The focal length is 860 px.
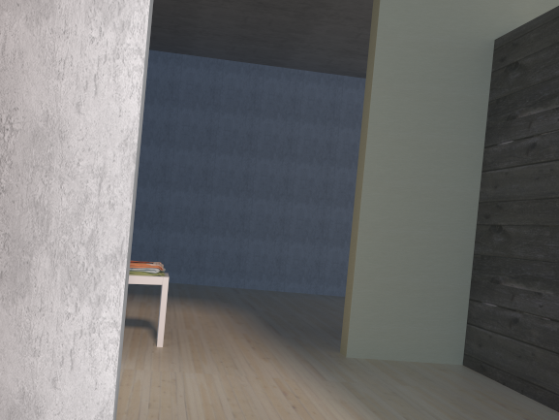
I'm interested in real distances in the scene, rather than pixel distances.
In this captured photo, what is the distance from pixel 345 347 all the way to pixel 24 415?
4.08 metres

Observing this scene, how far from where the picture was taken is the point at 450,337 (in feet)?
18.2

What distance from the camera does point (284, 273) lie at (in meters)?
10.7

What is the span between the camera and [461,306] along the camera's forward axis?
557 centimetres

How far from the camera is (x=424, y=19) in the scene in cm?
556

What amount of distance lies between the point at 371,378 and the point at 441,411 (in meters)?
0.81

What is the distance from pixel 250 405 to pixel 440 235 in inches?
89.7

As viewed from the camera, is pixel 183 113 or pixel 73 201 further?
pixel 183 113

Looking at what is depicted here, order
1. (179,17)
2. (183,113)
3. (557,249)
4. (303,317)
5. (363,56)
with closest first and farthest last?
(557,249)
(303,317)
(179,17)
(363,56)
(183,113)

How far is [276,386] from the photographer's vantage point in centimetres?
425

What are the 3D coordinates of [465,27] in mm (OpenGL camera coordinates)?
(1211, 1183, -5589)

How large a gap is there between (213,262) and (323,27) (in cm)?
347

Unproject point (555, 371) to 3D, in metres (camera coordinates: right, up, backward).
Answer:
(1.40, -0.82, -4.26)

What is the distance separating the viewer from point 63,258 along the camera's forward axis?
1579 mm

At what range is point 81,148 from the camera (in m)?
1.59

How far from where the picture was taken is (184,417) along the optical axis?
341 cm

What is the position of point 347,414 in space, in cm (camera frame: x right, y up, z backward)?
(30, -90, -372)

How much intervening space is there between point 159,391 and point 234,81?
7.18m

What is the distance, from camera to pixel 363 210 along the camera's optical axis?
549 cm

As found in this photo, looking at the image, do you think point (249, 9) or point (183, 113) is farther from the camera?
point (183, 113)

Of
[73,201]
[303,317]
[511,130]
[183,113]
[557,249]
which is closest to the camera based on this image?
[73,201]

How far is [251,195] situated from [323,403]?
22.5 ft

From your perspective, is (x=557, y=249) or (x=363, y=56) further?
(x=363, y=56)
